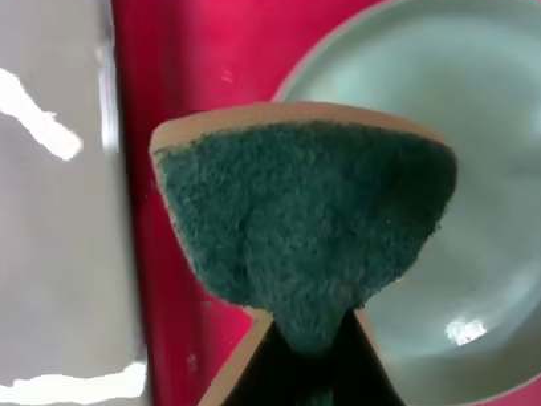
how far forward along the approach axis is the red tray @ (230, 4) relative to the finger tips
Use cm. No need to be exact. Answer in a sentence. Along the tool axis, the red tray @ (230, 4) sits beyond the tool tip by 12 cm.
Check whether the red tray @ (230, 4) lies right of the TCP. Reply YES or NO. NO
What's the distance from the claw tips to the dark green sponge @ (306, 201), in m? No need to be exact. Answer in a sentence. The separation between the fingertips and the dark green sponge @ (306, 201) measures 0.03 m.
